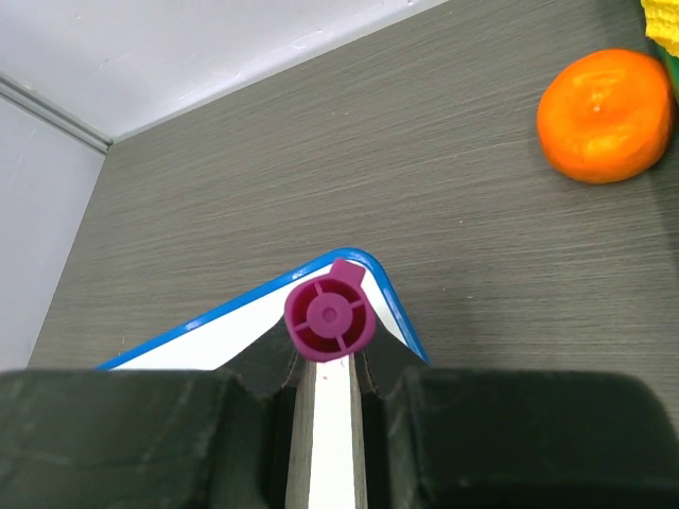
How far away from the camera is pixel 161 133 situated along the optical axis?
67.9 centimetres

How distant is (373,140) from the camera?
0.417 meters

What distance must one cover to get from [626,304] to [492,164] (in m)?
0.143

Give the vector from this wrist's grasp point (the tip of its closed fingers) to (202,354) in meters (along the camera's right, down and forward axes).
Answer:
(-0.077, 0.040, 0.088)

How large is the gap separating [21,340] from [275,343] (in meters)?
0.759

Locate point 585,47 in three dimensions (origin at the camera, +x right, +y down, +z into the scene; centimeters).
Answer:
(19.7, -16.7, 33.1)

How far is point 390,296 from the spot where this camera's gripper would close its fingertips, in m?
0.058

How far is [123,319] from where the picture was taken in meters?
0.536

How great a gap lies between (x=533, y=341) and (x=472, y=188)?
5.15 inches

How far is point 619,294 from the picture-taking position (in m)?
0.255

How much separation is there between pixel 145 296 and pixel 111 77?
0.379 meters

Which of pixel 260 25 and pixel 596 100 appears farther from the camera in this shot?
pixel 260 25

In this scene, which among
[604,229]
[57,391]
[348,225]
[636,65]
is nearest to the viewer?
[57,391]

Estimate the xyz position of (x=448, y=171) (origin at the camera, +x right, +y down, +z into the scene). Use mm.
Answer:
(92, -71, 356)

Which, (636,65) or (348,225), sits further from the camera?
(348,225)

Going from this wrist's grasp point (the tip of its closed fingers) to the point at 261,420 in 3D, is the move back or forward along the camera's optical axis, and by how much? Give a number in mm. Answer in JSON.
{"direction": "back", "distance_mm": 102}

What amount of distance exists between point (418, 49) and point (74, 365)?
0.586 m

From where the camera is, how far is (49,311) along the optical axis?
655 mm

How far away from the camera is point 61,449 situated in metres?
0.030

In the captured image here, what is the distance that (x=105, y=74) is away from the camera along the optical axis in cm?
65.2

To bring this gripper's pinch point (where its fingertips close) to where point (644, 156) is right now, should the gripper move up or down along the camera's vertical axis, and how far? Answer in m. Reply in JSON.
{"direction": "up", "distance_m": 0.077}

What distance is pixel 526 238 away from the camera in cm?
29.9

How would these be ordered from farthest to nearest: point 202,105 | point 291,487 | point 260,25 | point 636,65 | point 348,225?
1. point 202,105
2. point 260,25
3. point 348,225
4. point 636,65
5. point 291,487

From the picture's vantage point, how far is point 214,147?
573 millimetres

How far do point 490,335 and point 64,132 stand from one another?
32.38 inches

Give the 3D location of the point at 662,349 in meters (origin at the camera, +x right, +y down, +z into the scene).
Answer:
(0.183, 0.054, 0.234)
